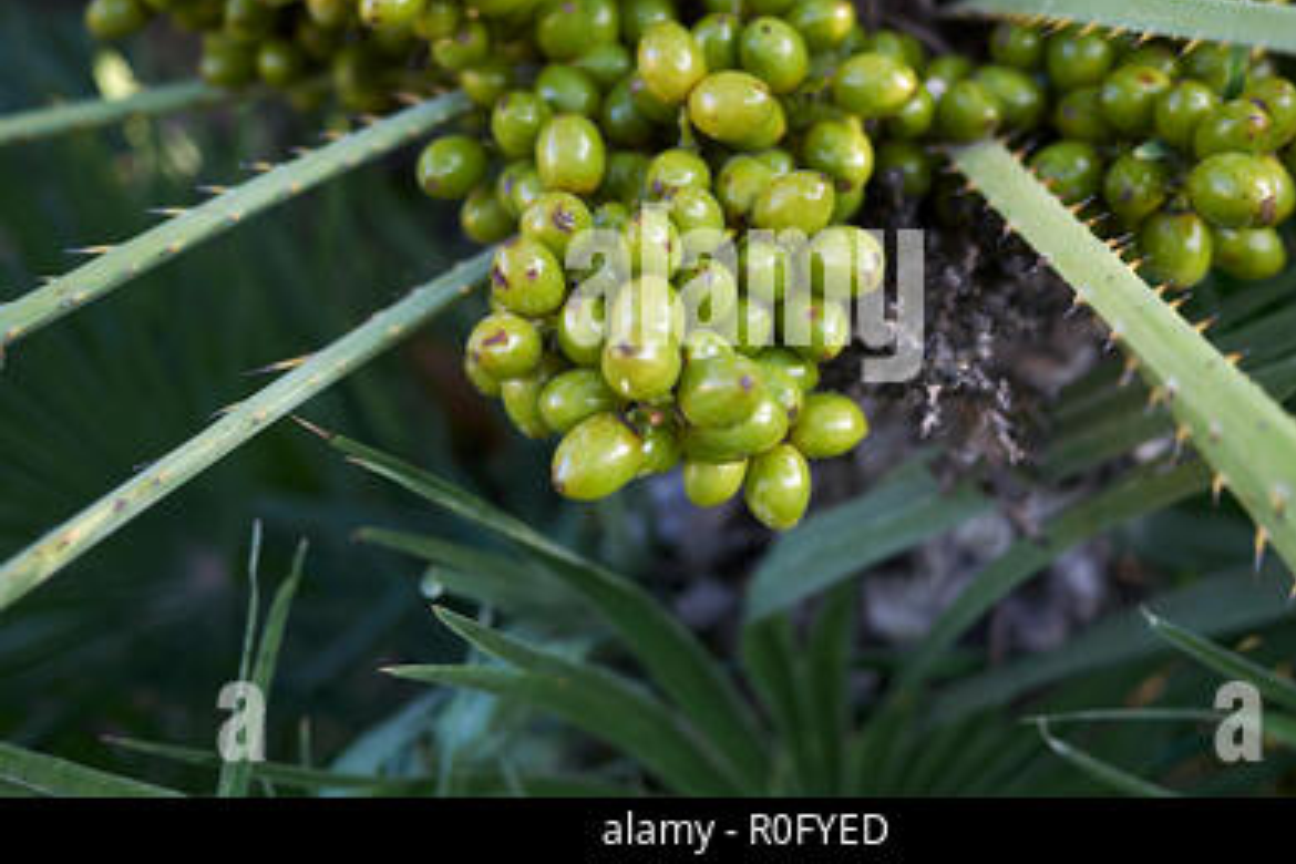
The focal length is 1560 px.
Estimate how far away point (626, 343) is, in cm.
24.0
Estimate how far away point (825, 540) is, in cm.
36.8
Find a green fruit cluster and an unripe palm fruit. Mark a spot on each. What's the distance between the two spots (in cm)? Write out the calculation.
Green fruit cluster: at (692, 224), depth ≈ 26.0 cm
Unripe palm fruit: at (736, 111), depth ≈ 27.1 cm
Difference across the image ≈ 2.2 cm
Depth difference = 27.1 − 26.0 = 1.1 cm
Straight-line distance = √(difference across the image² + depth difference²) = √(2.2² + 1.1²) = 2.5 cm
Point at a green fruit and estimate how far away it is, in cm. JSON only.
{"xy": [739, 436], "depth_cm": 24.9}
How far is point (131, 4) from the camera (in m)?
0.342
